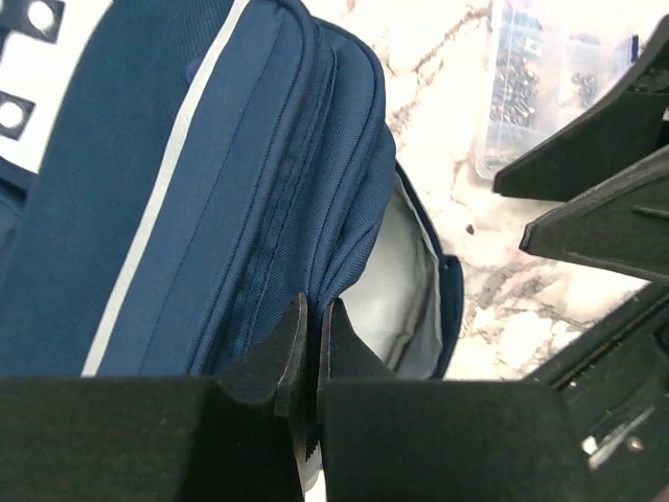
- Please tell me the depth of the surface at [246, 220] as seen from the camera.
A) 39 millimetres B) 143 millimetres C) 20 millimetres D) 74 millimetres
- B
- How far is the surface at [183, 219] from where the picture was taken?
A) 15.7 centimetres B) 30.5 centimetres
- A
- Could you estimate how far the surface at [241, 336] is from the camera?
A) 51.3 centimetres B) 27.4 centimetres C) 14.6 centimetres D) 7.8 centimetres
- C
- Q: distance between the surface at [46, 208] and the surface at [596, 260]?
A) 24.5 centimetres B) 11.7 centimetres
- A
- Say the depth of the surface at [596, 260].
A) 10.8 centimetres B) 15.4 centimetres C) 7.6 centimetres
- B
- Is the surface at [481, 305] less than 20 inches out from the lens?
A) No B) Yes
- B
